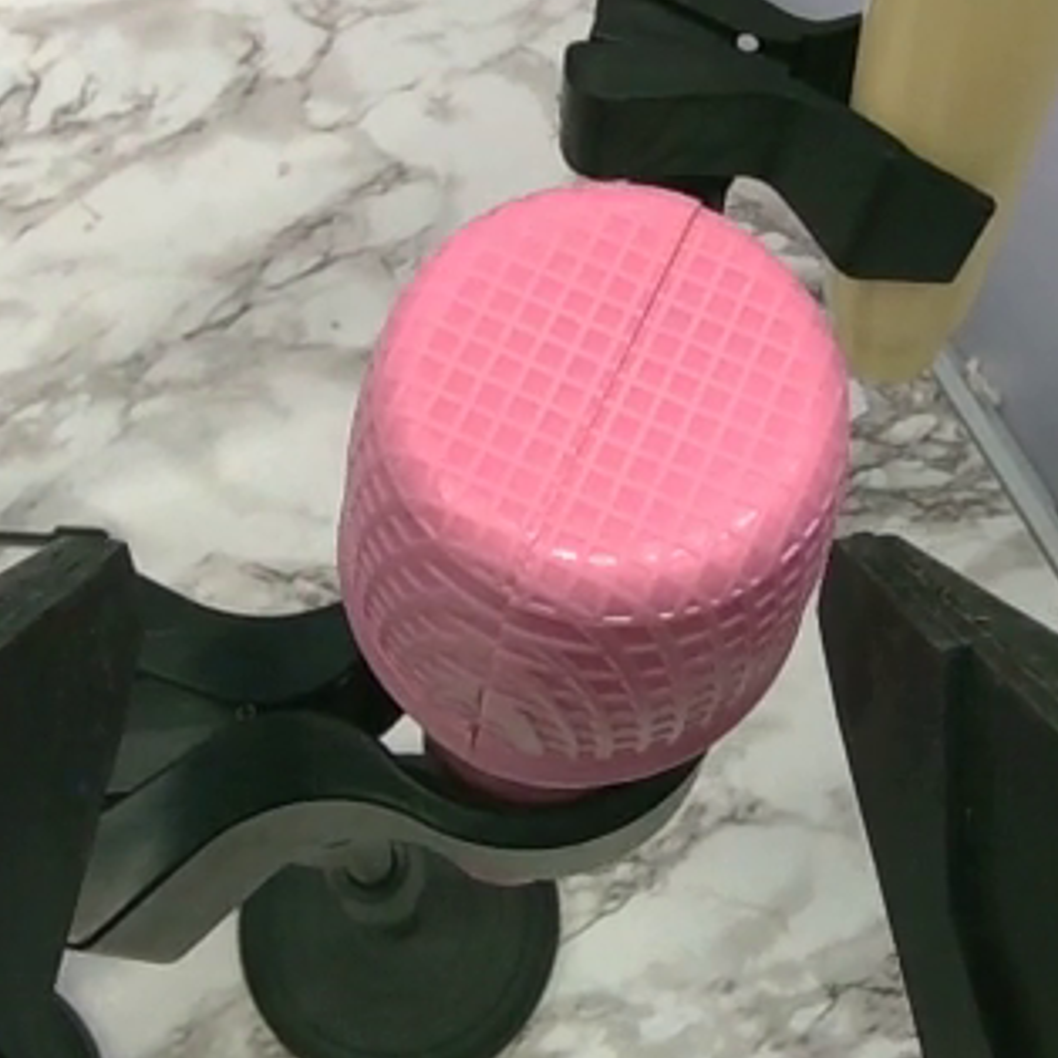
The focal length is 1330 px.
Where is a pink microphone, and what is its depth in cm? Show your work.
Location: (601, 439)
Endpoints: (350, 440), (826, 552)
Size in the image = √((826 - 350)² + (552 - 440)²) = 489 px
Real size ≈ 3.6 cm
Distance = focal length × real size / size in the image = 1330 × 3.6 / 489 = 9.8 cm
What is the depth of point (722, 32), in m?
0.24
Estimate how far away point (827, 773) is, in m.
0.49
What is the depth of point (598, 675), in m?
0.10
